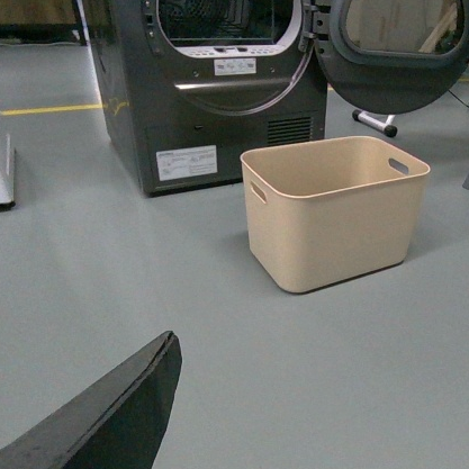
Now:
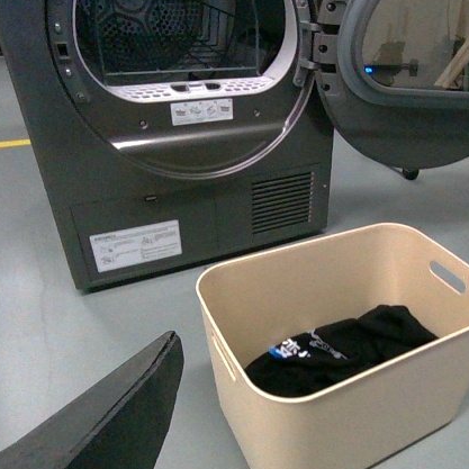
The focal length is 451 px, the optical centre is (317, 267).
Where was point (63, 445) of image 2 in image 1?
on the gripper
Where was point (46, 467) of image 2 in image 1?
on the gripper
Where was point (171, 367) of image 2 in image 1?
on the gripper
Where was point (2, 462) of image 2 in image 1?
on the gripper
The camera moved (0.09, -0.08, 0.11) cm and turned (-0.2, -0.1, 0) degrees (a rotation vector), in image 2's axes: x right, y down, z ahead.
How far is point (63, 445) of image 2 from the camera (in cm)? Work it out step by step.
Match in image 1: it moves with the camera, so can't triangulate
Depth by eye ≈ 6.5 cm
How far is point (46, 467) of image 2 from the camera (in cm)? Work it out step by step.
Match in image 1: it moves with the camera, so can't triangulate
Depth by eye ≈ 6.1 cm
